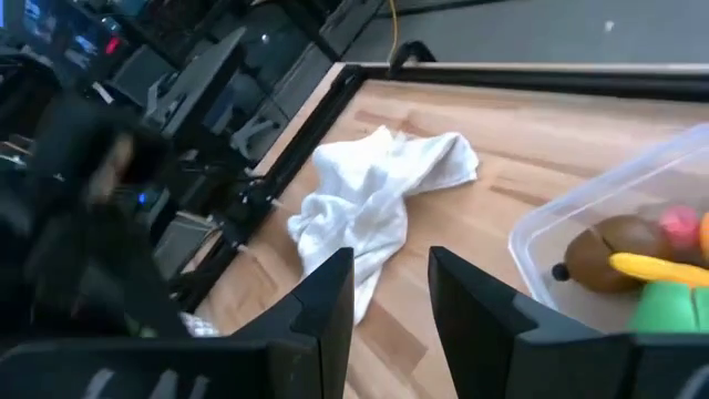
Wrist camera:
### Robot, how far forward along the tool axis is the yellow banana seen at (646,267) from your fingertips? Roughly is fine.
11 centimeters

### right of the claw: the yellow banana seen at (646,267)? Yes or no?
yes

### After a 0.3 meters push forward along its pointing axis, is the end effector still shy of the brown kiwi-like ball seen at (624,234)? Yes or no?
no

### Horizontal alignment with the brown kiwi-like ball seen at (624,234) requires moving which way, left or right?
right

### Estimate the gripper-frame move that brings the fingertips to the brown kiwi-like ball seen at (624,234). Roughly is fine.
18 centimeters to the right, 6 centimeters down and 14 centimeters forward

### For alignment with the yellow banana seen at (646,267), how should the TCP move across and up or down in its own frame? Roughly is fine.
18 centimeters to the right and 7 centimeters down

